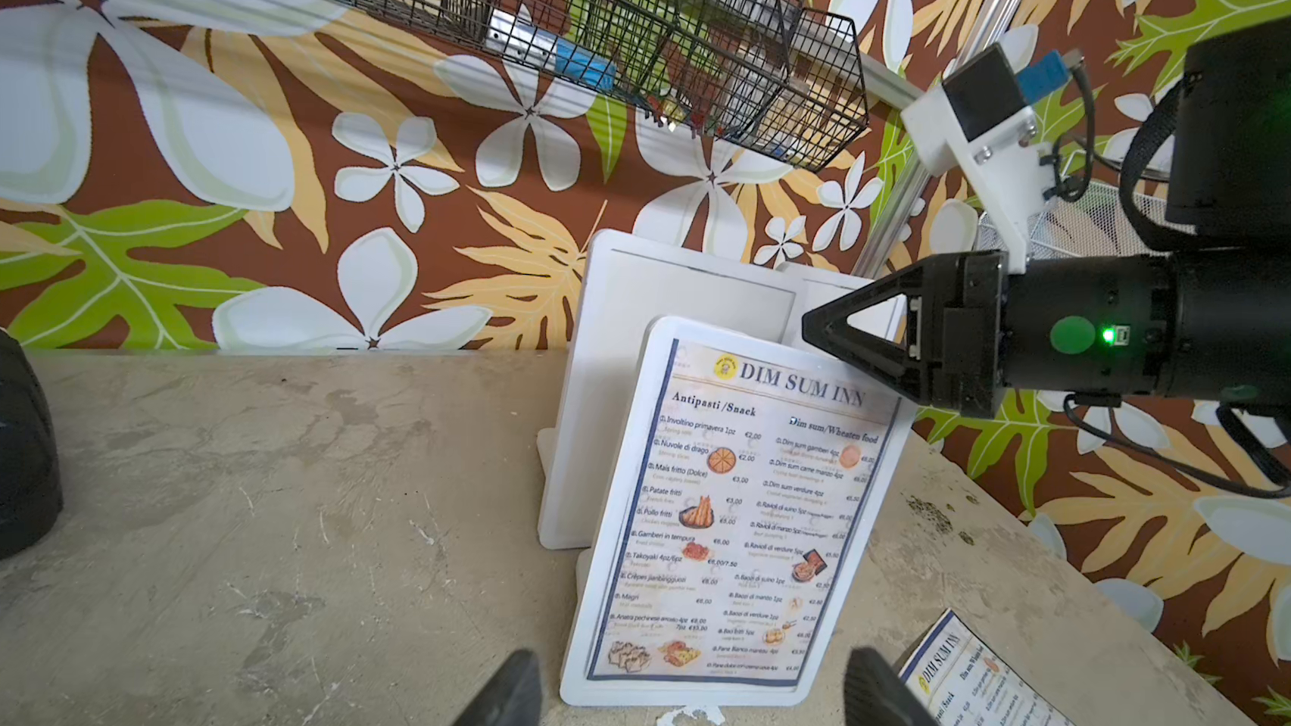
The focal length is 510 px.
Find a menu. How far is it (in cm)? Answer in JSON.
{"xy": [766, 439], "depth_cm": 28.0}
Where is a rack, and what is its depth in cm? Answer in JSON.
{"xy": [675, 26], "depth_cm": 33.5}
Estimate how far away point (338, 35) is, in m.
0.381
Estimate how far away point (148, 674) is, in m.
0.242
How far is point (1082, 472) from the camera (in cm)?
67.6
